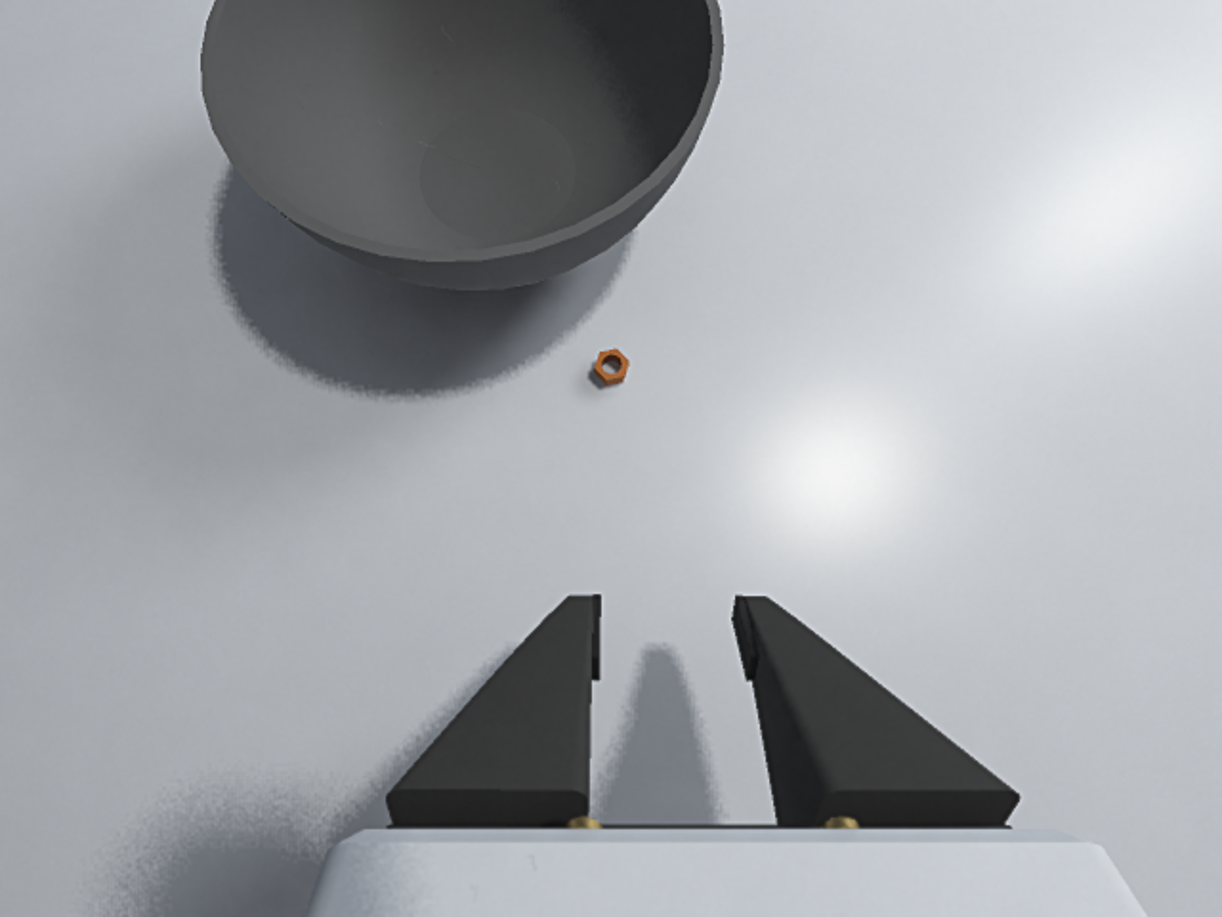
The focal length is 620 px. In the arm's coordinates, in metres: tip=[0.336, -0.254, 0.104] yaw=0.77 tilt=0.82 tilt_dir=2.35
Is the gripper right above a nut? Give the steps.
Nut: at (608, 358)
Going straight down, the gripper lands at: (654, 610)
Error right in the image ≈ -0.013 m
Error up in the image ≈ 0.077 m
Image right, in the arm's axes = (cos(yaw), sin(yaw)) = (cos(0.77), sin(0.77)) = (0.718, 0.696)
Image up, in the arm's axes = (-sin(yaw), cos(yaw)) = (-0.696, 0.718)
Move = error right * image right + error up * image up = -0.013 * (0.718, 0.696) + 0.077 * (-0.696, 0.718) = (-0.063, 0.046) m
Goal = tip + move = (0.336, -0.254) + (-0.063, 0.046) = (0.273, -0.208) m
Length of the move = sqrt((-0.063)^2 + 0.046^2) = 0.078 m
Lined up (within 0.02 m)? 0.078 >= 0.02, so no
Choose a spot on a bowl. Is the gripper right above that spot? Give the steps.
Bowl: at (463, 125)
Going straight down, the gripper lands at: (654, 610)
Error right in the image ≈ -0.064 m
Error up in the image ≈ 0.164 m
Image right, in the arm's axes = (cos(yaw), sin(yaw)) = (cos(0.77), sin(0.77)) = (0.718, 0.696)
Image up, in the arm's axes = (-sin(yaw), cos(yaw)) = (-0.696, 0.718)
Move = error right * image right + error up * image up = -0.064 * (0.718, 0.696) + 0.164 * (-0.696, 0.718) = (-0.160, 0.073) m
Goal = tip + move = (0.336, -0.254) + (-0.160, 0.073) = (0.176, -0.181) m
Length of the move = sqrt((-0.160)^2 + 0.073^2) = 0.176 m
Lined up (within 0.02 m)? 0.176 >= 0.02, so no
